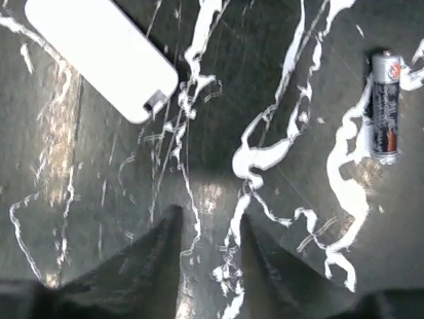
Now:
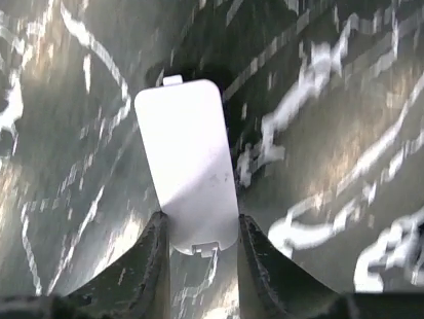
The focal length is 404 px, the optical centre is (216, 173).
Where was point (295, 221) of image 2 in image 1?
[252, 147]
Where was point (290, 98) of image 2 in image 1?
[199, 22]
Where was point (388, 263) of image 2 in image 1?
[356, 159]
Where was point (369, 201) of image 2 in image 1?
[309, 97]
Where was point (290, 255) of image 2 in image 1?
[261, 181]
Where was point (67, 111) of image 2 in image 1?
[20, 99]
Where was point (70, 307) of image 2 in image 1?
on the gripper
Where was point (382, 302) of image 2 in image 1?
on the gripper
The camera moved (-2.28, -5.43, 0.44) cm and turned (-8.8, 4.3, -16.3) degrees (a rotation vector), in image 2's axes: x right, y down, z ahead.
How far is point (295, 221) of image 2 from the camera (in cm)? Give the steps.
In image 1: (252, 147)
Lens distortion: small
Corrected for the turn = (252, 147) rotated by (8.8, -4.3, 16.3) degrees = (237, 92)
Shift in y = 92 - 221 = -129 px
Pixels from centre = 92 - 173 = -81 px
Depth = (focal length * move down - pixels from centre * move ahead) / shift = (404 * (-5.43) - (-81) * 0.44) / (-129) = (-2193.72 - (-35.64)) / (-129) = -2158.08 / (-129) = 16.7 cm
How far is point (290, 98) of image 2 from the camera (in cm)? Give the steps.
In image 1: (199, 22)
Lens distortion: small
Corrected for the turn = (199, 22) rotated by (8.8, -4.3, 16.3) degrees = (222, -56)
Shift in y = -56 - 98 = -154 px
Pixels from centre = -56 - 173 = -229 px
Depth = (focal length * move down - pixels from centre * move ahead) / shift = (404 * (-5.43) - (-229) * 0.44) / (-154) = (-2193.72 - (-100.76)) / (-154) = -2092.96 / (-154) = 13.6 cm
